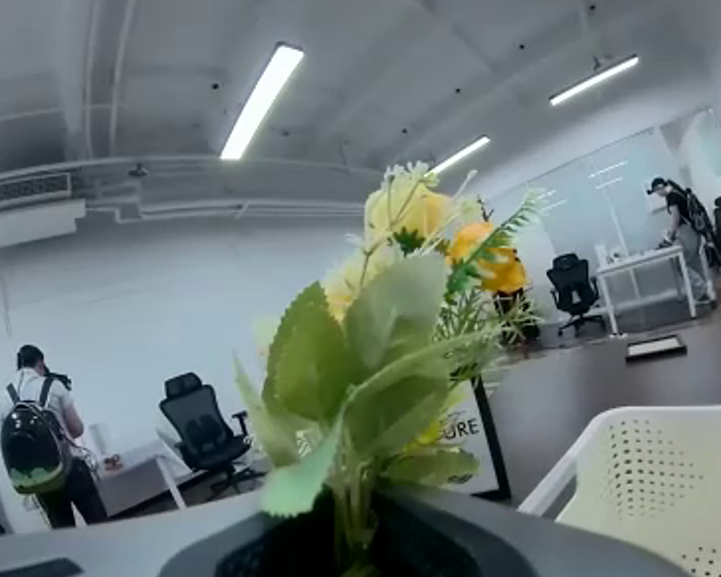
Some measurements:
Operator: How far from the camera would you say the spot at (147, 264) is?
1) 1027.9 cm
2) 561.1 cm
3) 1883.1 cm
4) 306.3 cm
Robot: 4
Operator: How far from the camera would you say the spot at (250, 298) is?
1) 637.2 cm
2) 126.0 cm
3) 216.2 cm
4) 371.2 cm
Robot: 4
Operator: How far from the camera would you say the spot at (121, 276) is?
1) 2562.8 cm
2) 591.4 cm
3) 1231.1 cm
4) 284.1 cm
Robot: 4
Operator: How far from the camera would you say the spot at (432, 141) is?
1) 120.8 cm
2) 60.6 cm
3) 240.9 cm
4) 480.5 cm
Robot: 4
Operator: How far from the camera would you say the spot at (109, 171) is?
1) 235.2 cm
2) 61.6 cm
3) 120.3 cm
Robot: 1
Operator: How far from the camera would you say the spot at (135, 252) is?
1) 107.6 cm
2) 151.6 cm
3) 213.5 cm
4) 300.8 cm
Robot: 4
